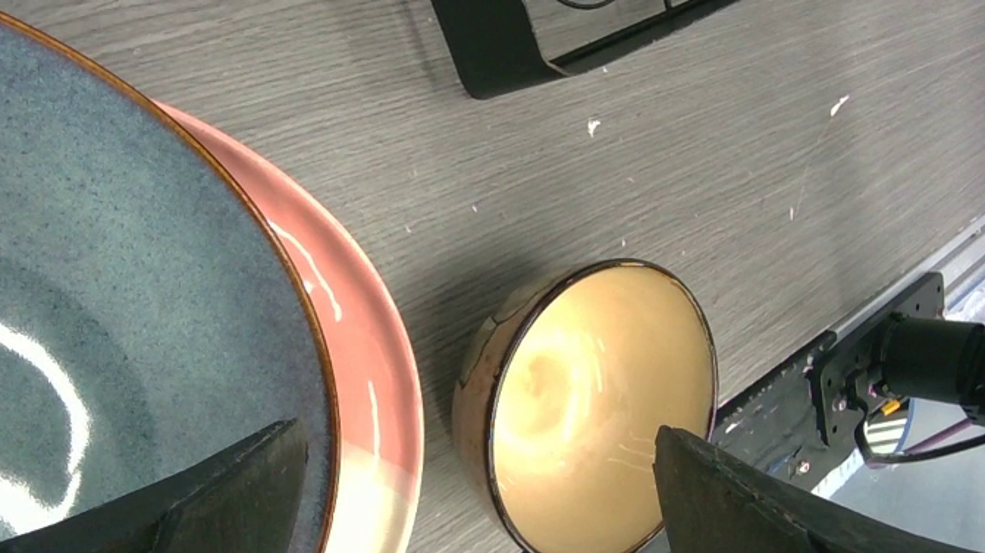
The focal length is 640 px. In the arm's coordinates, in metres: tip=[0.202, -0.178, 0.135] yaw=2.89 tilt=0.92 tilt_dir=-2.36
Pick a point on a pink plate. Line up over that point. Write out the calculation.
Pink plate: pixel (357, 314)
Where the gripper would land: (361, 389)
Offset right in the image ≈ -0.002 m
Offset up in the image ≈ 0.024 m
Image right, in the arm's axes = (cos(yaw), sin(yaw)) = (cos(2.89), sin(2.89)) = (-0.969, 0.249)
Image up, in the arm's axes = (-sin(yaw), cos(yaw)) = (-0.249, -0.969)
Move = offset right × image right + offset up × image up = -0.002 × (-0.969, 0.249) + 0.024 × (-0.249, -0.969) = (-0.004, -0.024) m
Target = tip + move = (0.202, -0.178) + (-0.004, -0.024) = (0.198, -0.202) m
Distance to move = √((-0.004)² + (-0.024)²) = 0.024 m
Lined up already (within 0.02 m)? 0.024 ≥ 0.02, so no
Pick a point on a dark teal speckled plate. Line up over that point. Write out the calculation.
Dark teal speckled plate: pixel (93, 333)
Where the gripper would land: (361, 389)
Offset right in the image ≈ -0.074 m
Offset up in the image ≈ 0.022 m
Image right, in the arm's axes = (cos(yaw), sin(yaw)) = (cos(2.89), sin(2.89)) = (-0.969, 0.249)
Image up, in the arm's axes = (-sin(yaw), cos(yaw)) = (-0.249, -0.969)
Move = offset right × image right + offset up × image up = -0.074 × (-0.969, 0.249) + 0.022 × (-0.249, -0.969) = (0.066, -0.040) m
Target = tip + move = (0.202, -0.178) + (0.066, -0.040) = (0.268, -0.218) m
Distance to move = √(0.066² + (-0.040)²) = 0.077 m
Lined up already (within 0.02 m)? 0.077 ≥ 0.02, so no
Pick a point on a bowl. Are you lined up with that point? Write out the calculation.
Bowl: pixel (590, 367)
Where the gripper would land: (361, 389)
Offset right in the image ≈ 0.135 m
Offset up in the image ≈ -0.008 m (as if seen from straight overhead; perspective puts the point's pixel above the landing spot)
Image right, in the arm's axes = (cos(yaw), sin(yaw)) = (cos(2.89), sin(2.89)) = (-0.969, 0.249)
Image up, in the arm's axes = (-sin(yaw), cos(yaw)) = (-0.249, -0.969)
Move = offset right × image right + offset up × image up = 0.135 × (-0.969, 0.249) + (-0.008) × (-0.249, -0.969) = (-0.129, 0.041) m
Target = tip + move = (0.202, -0.178) + (-0.129, 0.041) = (0.073, -0.137) m
Distance to move = √((-0.129)² + 0.041²) = 0.135 m
Lined up (within 0.02 m)? 0.135 ≥ 0.02, so no
